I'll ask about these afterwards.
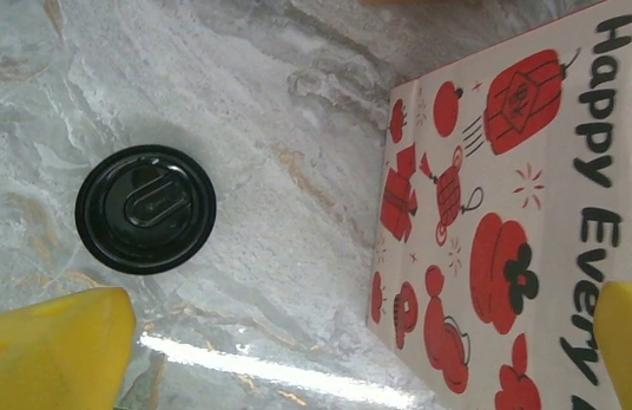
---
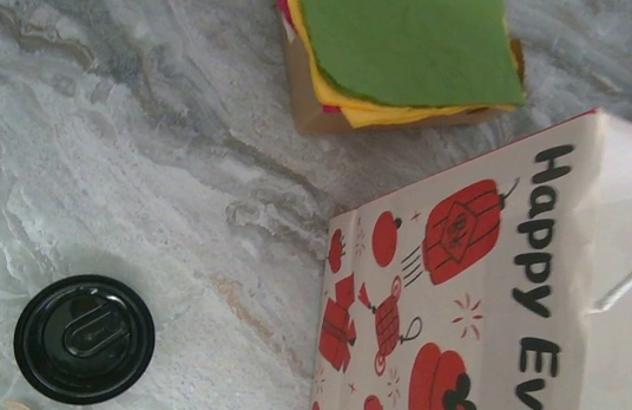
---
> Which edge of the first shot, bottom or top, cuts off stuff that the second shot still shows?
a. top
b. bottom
a
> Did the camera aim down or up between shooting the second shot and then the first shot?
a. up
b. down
b
